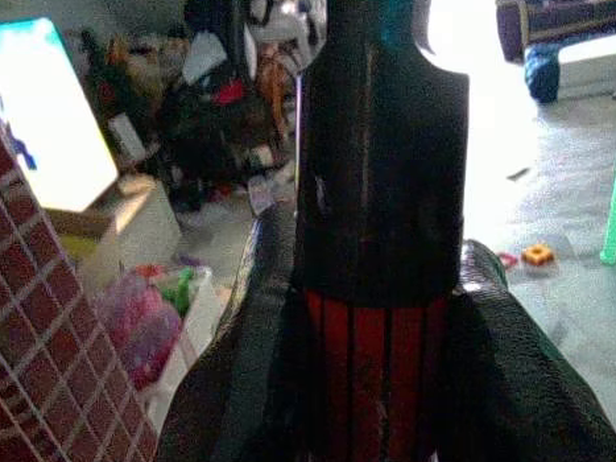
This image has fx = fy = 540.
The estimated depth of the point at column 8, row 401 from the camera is 483 mm.
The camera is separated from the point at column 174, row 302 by 1099 mm.
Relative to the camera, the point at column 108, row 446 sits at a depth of 612 mm.
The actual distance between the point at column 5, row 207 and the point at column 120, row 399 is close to 269 mm.
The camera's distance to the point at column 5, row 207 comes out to 536 mm.
